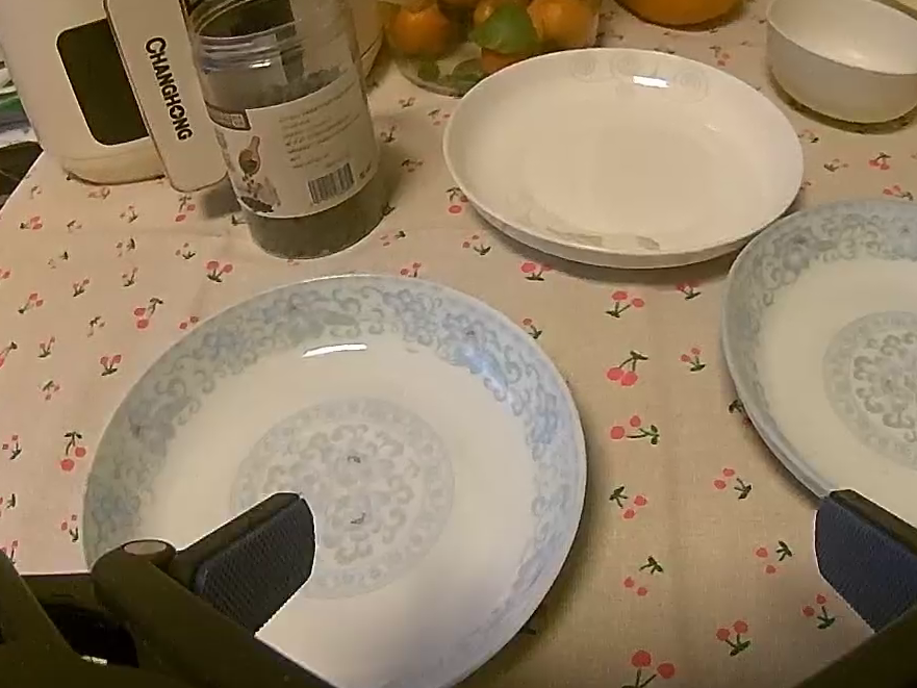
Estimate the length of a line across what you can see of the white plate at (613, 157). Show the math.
True size ≈ 16.9 cm
Edges: (446, 158), (801, 158)
Apparent size = 801 - 446 = 355 px
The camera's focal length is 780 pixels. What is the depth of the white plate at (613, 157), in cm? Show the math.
Depth = focal length * true size / apparent size = 780 * 16.9 / 355 = 37.1 cm
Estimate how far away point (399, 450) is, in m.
0.26
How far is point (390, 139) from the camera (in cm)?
40.5
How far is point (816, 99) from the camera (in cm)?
40.8
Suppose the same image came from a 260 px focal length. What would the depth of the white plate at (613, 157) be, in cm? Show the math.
Depth = focal length * true size / apparent size = 260 * 16.9 / 355 = 12.4 cm
